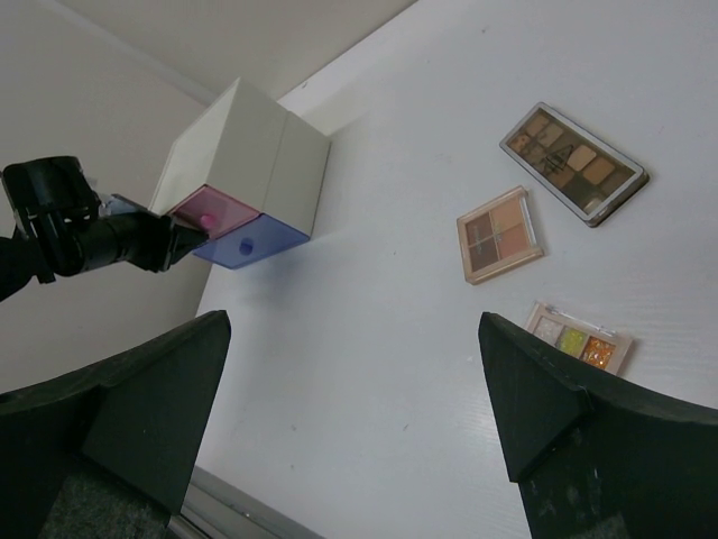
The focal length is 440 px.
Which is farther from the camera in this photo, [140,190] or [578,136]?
[140,190]

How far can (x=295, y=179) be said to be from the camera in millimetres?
616

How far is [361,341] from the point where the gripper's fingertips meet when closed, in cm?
31.6

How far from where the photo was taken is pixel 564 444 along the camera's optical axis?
0.268 ft

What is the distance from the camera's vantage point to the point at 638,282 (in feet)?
0.937

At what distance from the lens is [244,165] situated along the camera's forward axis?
56.1 centimetres

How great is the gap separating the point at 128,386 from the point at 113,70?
95.3 cm

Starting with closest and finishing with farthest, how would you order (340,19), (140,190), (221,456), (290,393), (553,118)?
(553,118) < (290,393) < (221,456) < (340,19) < (140,190)

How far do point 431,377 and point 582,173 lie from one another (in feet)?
0.673

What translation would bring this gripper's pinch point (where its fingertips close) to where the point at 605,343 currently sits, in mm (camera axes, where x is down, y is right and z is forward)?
(30, 159, 134)

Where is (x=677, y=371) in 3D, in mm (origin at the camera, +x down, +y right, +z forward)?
(61, 179, 253)

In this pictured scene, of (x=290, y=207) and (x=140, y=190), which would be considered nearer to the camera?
(x=290, y=207)

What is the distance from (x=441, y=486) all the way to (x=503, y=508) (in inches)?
2.07

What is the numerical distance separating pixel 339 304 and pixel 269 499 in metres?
0.223

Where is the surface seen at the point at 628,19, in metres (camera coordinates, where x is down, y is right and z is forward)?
(-0.208, 0.219, 0.367)

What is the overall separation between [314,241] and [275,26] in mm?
424

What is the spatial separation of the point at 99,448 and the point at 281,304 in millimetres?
529

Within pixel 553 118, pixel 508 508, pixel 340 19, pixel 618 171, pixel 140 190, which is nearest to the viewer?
pixel 508 508

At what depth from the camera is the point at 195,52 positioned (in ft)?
2.799

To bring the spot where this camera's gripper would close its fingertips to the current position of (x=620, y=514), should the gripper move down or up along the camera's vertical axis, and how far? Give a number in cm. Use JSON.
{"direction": "down", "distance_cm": 1.9}

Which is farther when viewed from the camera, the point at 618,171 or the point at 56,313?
the point at 56,313

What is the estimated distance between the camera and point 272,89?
0.921 m

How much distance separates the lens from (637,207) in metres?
0.304

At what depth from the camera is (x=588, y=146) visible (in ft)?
1.121

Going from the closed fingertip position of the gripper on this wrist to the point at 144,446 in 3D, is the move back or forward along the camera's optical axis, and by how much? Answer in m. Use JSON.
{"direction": "back", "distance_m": 0.052}

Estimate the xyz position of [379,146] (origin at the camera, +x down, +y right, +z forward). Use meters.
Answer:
(-0.156, 0.014, 0.572)

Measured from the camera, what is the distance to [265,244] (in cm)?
64.4
